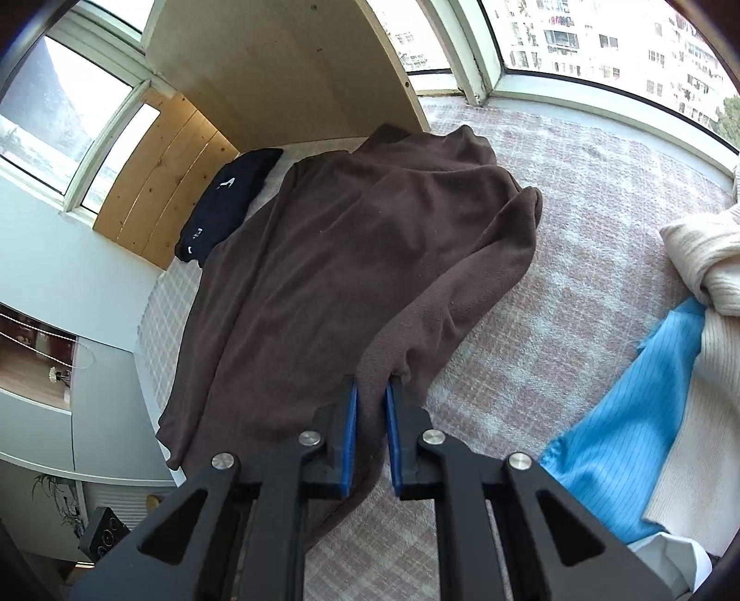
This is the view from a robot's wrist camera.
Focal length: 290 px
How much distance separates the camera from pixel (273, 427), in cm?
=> 25.5 cm
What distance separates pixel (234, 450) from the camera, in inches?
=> 10.8 in
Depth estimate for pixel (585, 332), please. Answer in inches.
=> 6.3 in
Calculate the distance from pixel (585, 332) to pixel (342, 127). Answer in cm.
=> 38.6 cm
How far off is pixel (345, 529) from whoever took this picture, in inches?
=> 7.8 in
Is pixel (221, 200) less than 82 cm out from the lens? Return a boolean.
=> true
